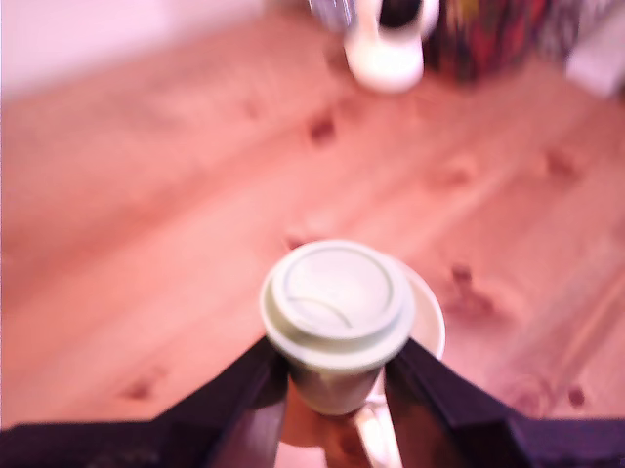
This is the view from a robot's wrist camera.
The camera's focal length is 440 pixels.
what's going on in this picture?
a gripper with dark fingers is holding a small, pale, round-topped object over a knotty wooden surface, with some blurry things in the background.
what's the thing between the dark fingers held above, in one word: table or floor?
table
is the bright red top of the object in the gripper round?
it's round, but the top is a pale whitish green, not bright red.
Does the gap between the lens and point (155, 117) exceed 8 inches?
Yes
